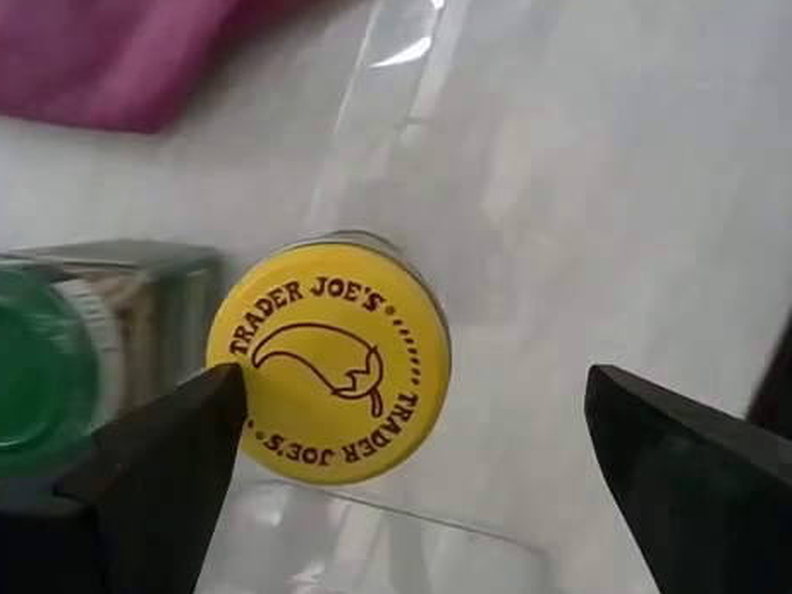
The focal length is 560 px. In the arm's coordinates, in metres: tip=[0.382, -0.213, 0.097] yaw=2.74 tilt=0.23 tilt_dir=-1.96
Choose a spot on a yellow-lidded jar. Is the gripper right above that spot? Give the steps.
Yellow-lidded jar: pixel (328, 323)
Spot straight below the gripper: (421, 393)
Gap right in the picture ~ -0.018 m
Gap up in the picture ~ 0.015 m
Picture right, in the arm's axes = (cos(yaw), sin(yaw)) = (cos(2.74), sin(2.74)) = (-0.920, 0.391)
Picture up, in the arm's axes = (-sin(yaw), cos(yaw)) = (-0.391, -0.920)
Move = gap right * picture right + gap up * picture up = -0.018 * (-0.920, 0.391) + 0.015 * (-0.391, -0.920) = (0.011, -0.021) m
Goal = tip + move = (0.382, -0.213) + (0.011, -0.021) = (0.393, -0.234) m
Distance to move = sqrt(0.011**2 + (-0.021)**2) = 0.024 m
Lined up (within 0.02 m)? 0.024 >= 0.02, so no
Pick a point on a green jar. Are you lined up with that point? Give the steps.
Green jar: pixel (47, 337)
Spot straight below the gripper: (421, 393)
Gap right in the picture ~ -0.072 m
Gap up in the picture ~ 0.012 m
Picture right, in the arm's axes = (cos(yaw), sin(yaw)) = (cos(2.74), sin(2.74)) = (-0.920, 0.391)
Picture up, in the arm's axes = (-sin(yaw), cos(yaw)) = (-0.391, -0.920)
Move = gap right * picture right + gap up * picture up = -0.072 * (-0.920, 0.391) + 0.012 * (-0.391, -0.920) = (0.062, -0.039) m
Goal = tip + move = (0.382, -0.213) + (0.062, -0.039) = (0.444, -0.252) m
Distance to move = sqrt(0.062**2 + (-0.039)**2) = 0.073 m
Lined up (within 0.02 m)? 0.073 >= 0.02, so no
